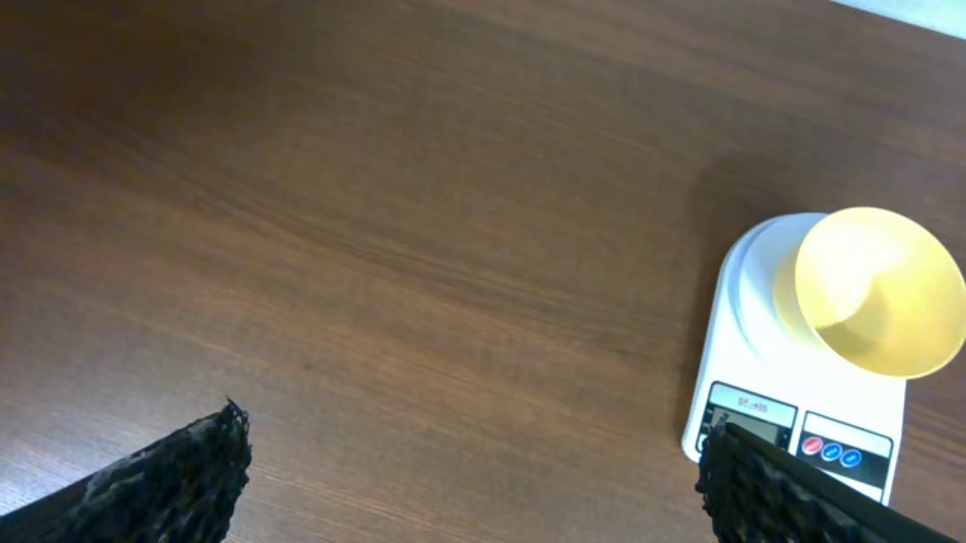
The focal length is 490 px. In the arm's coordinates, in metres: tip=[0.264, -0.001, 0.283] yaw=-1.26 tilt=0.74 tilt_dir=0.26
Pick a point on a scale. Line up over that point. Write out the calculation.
Scale: at (820, 406)
Spot straight below the gripper: (465, 422)
Gap right in the image: about 0.270 m
Gap up in the image: about 0.012 m
Image right, in the arm's axes = (cos(yaw), sin(yaw)) = (cos(-1.26), sin(-1.26)) = (0.306, -0.952)
Image up, in the arm's axes = (-sin(yaw), cos(yaw)) = (0.952, 0.306)
Move = gap right * image right + gap up * image up = 0.270 * (0.306, -0.952) + 0.012 * (0.952, 0.306) = (0.094, -0.253) m
Goal = tip + move = (0.264, -0.001) + (0.094, -0.253) = (0.358, -0.254) m
Distance to move = sqrt(0.094^2 + (-0.253)^2) = 0.270 m
Lined up to begin with (within 0.02 m)? 0.270 >= 0.02, so no
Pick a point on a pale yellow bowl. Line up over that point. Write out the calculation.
Pale yellow bowl: at (870, 287)
Spot straight below the gripper: (465, 422)
Gap right in the image: about 0.309 m
Gap up in the image: about 0.100 m
Image right, in the arm's axes = (cos(yaw), sin(yaw)) = (cos(-1.26), sin(-1.26)) = (0.306, -0.952)
Image up, in the arm's axes = (-sin(yaw), cos(yaw)) = (0.952, 0.306)
Move = gap right * image right + gap up * image up = 0.309 * (0.306, -0.952) + 0.100 * (0.952, 0.306) = (0.190, -0.264) m
Goal = tip + move = (0.264, -0.001) + (0.190, -0.264) = (0.454, -0.265) m
Distance to move = sqrt(0.190^2 + (-0.264)^2) = 0.325 m
Lined up to begin with (within 0.02 m)? 0.325 >= 0.02, so no
